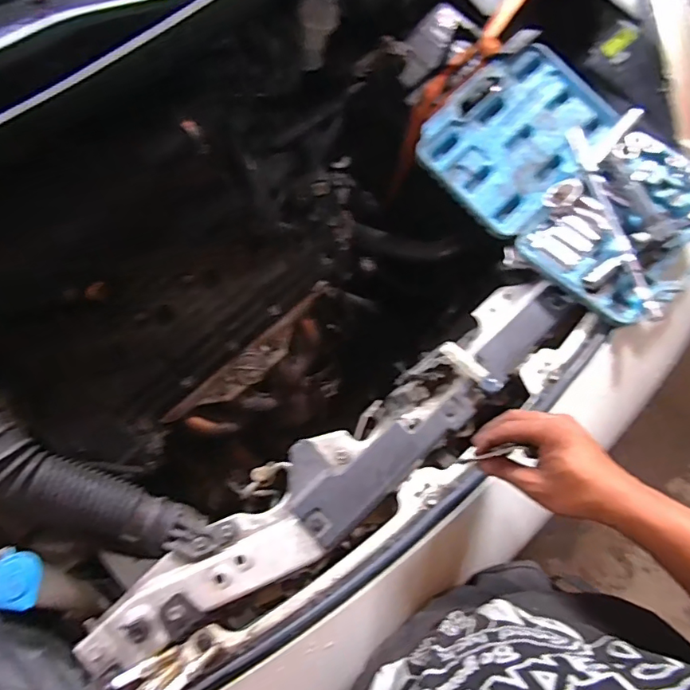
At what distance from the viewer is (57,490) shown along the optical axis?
1.821ft

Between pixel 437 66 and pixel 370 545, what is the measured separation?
2.308 ft

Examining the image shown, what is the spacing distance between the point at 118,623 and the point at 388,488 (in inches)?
12.83

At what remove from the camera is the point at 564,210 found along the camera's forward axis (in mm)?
676

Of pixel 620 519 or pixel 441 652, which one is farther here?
pixel 620 519

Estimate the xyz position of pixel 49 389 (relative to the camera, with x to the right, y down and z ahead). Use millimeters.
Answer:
(-379, 58, 651)

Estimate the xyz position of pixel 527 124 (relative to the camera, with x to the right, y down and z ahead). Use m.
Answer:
(0.255, -0.305, 0.717)

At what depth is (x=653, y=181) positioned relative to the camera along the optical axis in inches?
26.92

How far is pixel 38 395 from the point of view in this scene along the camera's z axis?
646mm

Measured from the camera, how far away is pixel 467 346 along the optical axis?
696 millimetres

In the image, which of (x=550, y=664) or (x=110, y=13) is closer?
(x=550, y=664)

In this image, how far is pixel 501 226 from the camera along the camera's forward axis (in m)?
0.686

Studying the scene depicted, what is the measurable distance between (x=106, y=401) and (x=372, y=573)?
1.318 feet

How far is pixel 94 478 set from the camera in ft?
1.912

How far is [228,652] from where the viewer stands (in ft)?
1.714

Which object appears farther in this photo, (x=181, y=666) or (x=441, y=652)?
(x=181, y=666)

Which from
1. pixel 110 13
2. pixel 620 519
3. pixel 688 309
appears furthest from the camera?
pixel 688 309

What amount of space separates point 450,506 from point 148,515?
0.349 m

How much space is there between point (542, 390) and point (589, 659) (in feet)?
1.131

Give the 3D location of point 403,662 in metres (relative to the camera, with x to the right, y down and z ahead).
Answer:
(0.047, 0.253, 0.394)

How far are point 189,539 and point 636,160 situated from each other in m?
0.745

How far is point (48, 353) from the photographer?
2.159 ft

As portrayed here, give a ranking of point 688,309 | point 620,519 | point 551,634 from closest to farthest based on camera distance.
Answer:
point 551,634, point 620,519, point 688,309
